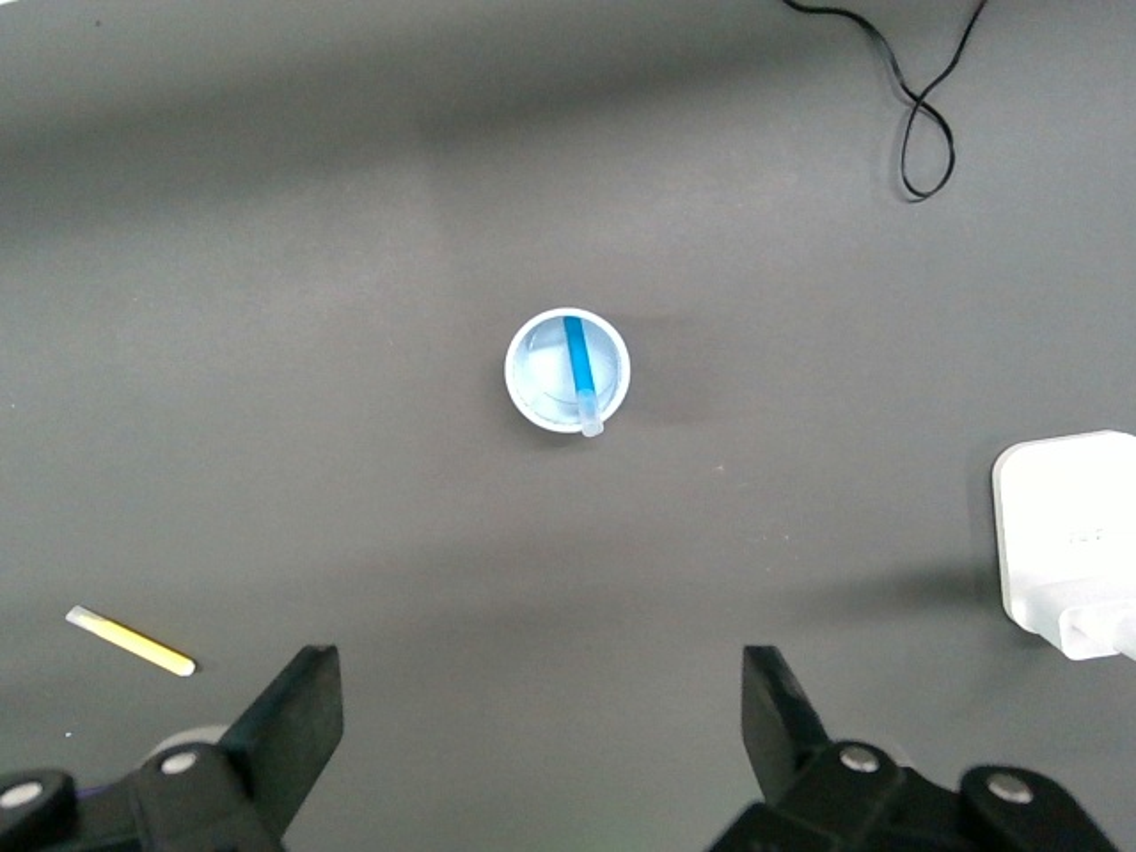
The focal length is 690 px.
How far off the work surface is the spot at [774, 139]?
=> 0.000 metres
